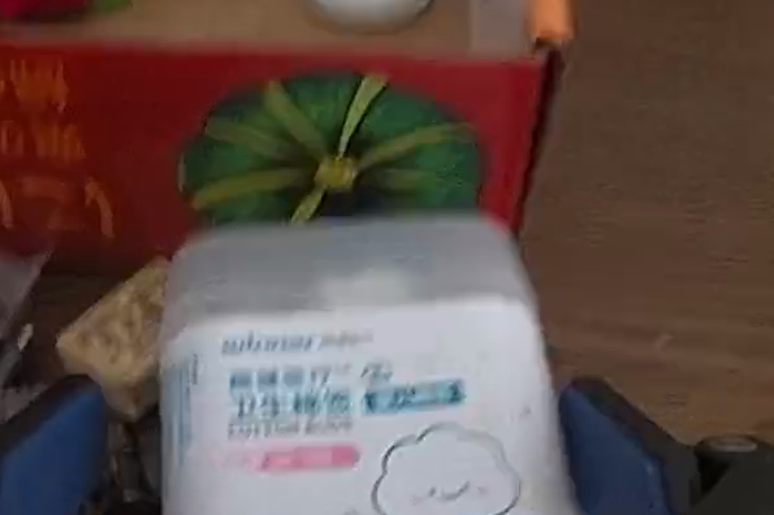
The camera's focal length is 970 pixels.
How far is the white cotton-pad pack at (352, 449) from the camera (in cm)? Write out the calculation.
Physical span ≈ 5.4 cm
Opposite edges: (161, 455), (563, 444)
Span in pixels = √((563 - 161)² + (455 - 444)²) = 402 px
Distance = focal length · physical span / span in pixels = 970 · 5.4 / 402 = 13.0 cm
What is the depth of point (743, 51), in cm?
28.6
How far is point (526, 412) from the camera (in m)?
0.127
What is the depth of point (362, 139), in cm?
17.6
